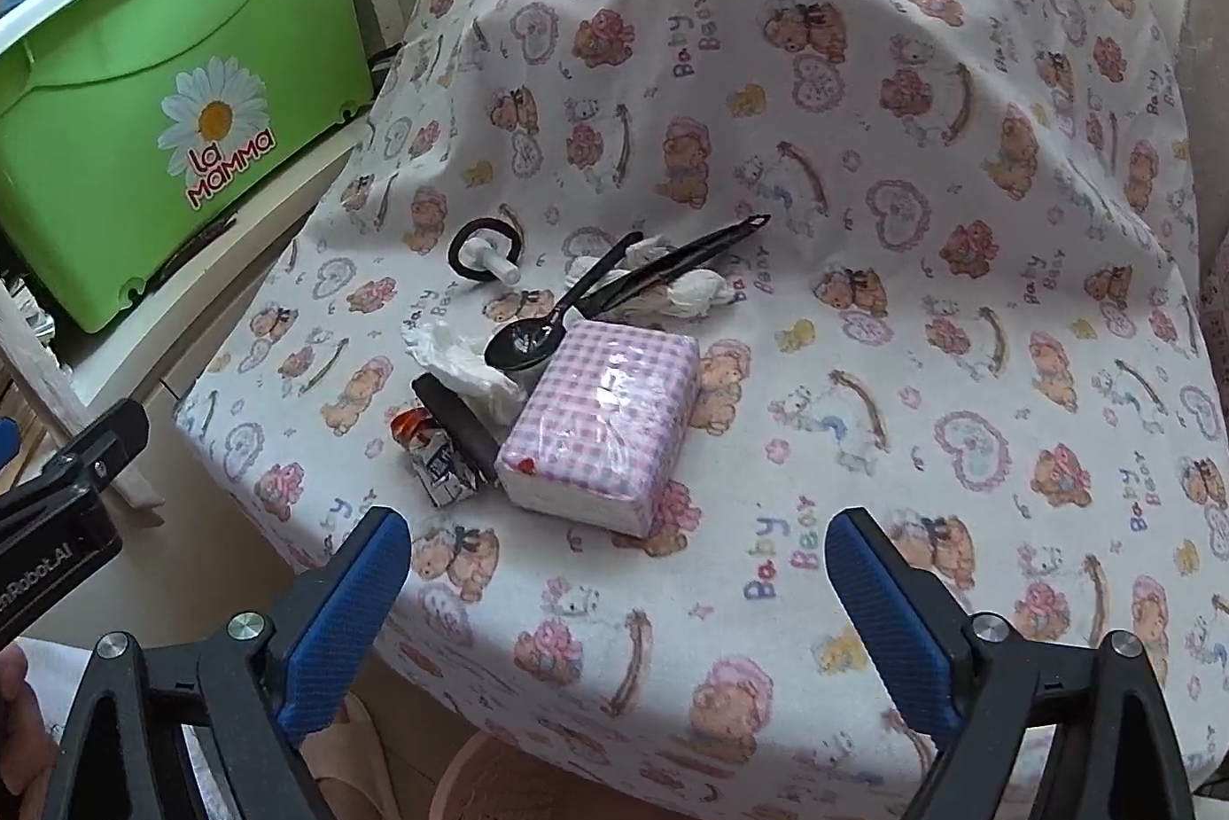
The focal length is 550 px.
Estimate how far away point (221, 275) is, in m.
0.34
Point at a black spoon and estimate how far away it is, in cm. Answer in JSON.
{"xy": [540, 331], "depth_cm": 22.2}
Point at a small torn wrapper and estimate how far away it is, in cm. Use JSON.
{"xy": [434, 464], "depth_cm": 19.3}
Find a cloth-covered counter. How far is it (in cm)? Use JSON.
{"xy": [930, 331], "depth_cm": 21.9}
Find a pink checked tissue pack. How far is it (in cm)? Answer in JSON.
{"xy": [602, 428], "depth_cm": 17.5}
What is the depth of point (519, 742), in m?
0.27
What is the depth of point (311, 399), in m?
0.24
